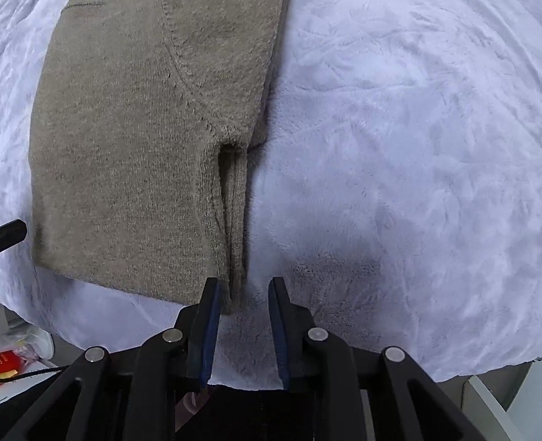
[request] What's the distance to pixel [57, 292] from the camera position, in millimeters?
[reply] 189 mm
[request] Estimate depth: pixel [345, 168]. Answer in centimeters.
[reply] 14.8 cm
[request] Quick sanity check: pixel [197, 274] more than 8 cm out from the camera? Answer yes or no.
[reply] yes
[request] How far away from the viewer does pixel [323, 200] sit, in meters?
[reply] 0.150 m
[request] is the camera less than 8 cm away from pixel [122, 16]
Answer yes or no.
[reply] no
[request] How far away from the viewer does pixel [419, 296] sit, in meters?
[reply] 0.140 m
